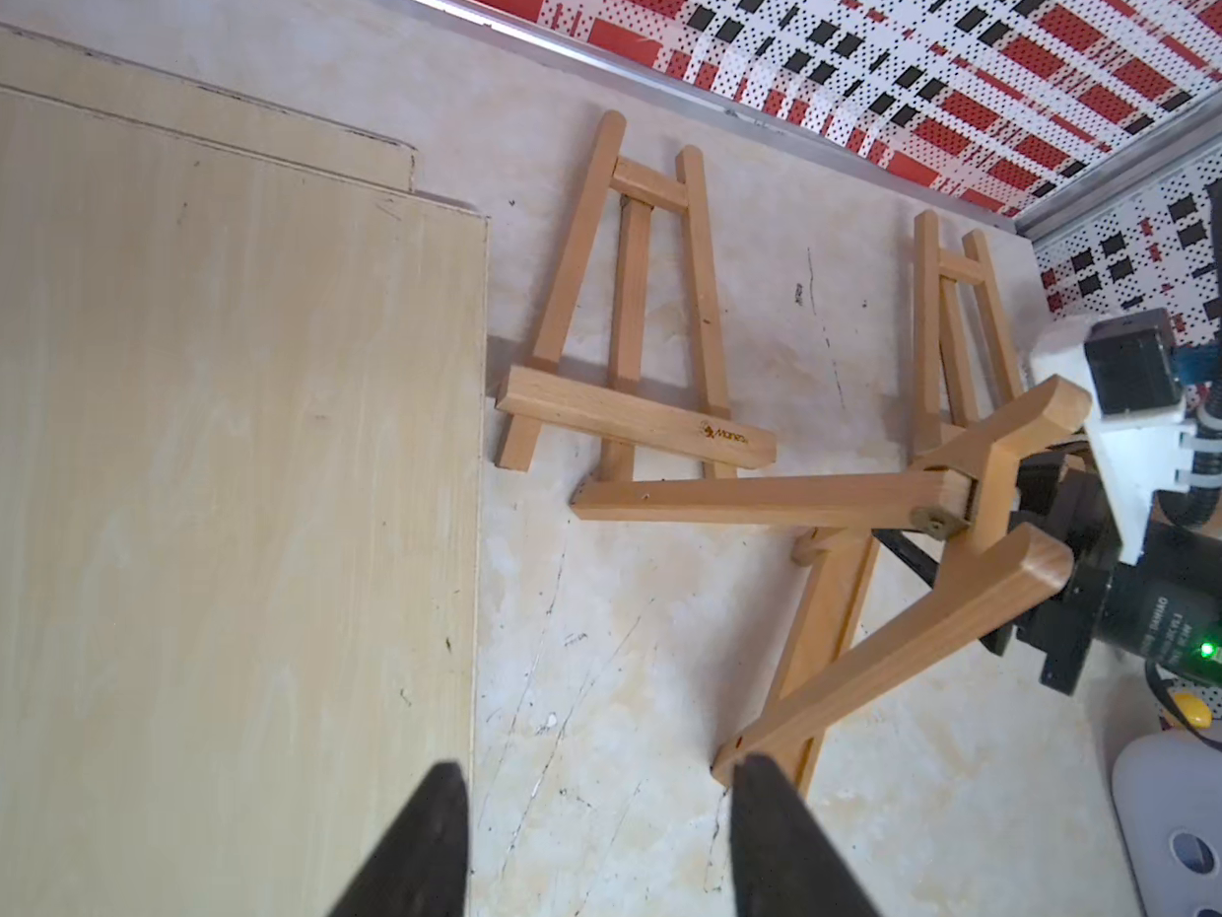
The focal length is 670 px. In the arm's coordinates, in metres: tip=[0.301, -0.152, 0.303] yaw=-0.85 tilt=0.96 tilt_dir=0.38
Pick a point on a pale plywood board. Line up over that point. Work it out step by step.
Pale plywood board: pixel (58, 667)
Going straight down, the gripper lands at: (350, 749)
Error right in the picture ≈ -0.125 m
Error up in the picture ≈ 0.032 m
Picture right, in the arm's axes = (cos(yaw), sin(yaw)) = (cos(-0.85), sin(-0.85)) = (0.660, -0.751)
Picture up, in the arm's axes = (-sin(yaw), cos(yaw)) = (0.751, 0.660)
Move = error right × picture right + error up × picture up = -0.125 × (0.660, -0.751) + 0.032 × (0.751, 0.660) = (-0.058, 0.115) m
New position = tip + move = (0.301, -0.152) + (-0.058, 0.115) = (0.243, -0.037) m
Distance to move = √((-0.058)² + 0.115²) = 0.129 m
Lined up to begin with (within 0.02 m)? 0.129 ≥ 0.02, so no
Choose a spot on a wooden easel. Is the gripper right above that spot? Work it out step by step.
Wooden easel: pixel (610, 412)
Going straight down, the gripper lands at: (350, 749)
Error right in the picture ≈ 0.123 m
Error up in the picture ≈ 0.176 m
Picture right, in the arm's axes = (cos(yaw), sin(yaw)) = (cos(-0.85), sin(-0.85)) = (0.660, -0.751)
Picture up, in the arm's axes = (-sin(yaw), cos(yaw)) = (0.751, 0.660)
Move = error right × picture right + error up × picture up = 0.123 × (0.660, -0.751) + 0.176 × (0.751, 0.660) = (0.213, 0.024) m
New position = tip + move = (0.301, -0.152) + (0.213, 0.024) = (0.514, -0.128) m
Distance to move = √(0.213² + 0.024²) = 0.214 m
Lined up (within 0.02 m)? 0.214 ≥ 0.02, so no
